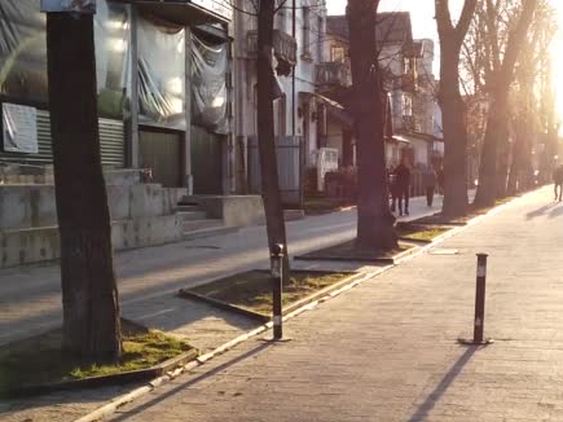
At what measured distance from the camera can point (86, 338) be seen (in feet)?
27.0

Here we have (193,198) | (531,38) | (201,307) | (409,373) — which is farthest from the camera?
(531,38)

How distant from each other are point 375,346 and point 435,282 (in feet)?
17.1

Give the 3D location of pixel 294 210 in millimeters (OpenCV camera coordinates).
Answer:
(395, -20, 31126)

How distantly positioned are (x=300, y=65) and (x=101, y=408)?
3579cm

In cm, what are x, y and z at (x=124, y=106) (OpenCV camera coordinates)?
(-383, -255, 2513)

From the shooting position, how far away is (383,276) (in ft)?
50.6

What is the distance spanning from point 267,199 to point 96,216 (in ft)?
17.0

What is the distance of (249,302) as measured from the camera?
12.1 metres

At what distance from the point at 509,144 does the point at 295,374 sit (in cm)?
5276

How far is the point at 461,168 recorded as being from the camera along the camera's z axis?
29.7 meters

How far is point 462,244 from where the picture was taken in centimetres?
2153

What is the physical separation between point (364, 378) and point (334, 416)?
1202 mm

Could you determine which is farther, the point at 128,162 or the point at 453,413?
the point at 128,162

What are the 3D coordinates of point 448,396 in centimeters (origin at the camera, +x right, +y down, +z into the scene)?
(120, 133, 730)

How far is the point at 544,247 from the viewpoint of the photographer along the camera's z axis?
2019 centimetres

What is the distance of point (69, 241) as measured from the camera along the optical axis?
27.1ft

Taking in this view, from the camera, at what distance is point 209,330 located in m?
10.3

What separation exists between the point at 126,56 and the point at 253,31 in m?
10.8

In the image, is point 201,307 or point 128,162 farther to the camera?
point 128,162

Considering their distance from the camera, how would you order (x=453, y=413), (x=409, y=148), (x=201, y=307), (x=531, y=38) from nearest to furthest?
(x=453, y=413) → (x=201, y=307) → (x=531, y=38) → (x=409, y=148)

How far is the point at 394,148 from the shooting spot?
61770 millimetres

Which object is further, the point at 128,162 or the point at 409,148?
the point at 409,148
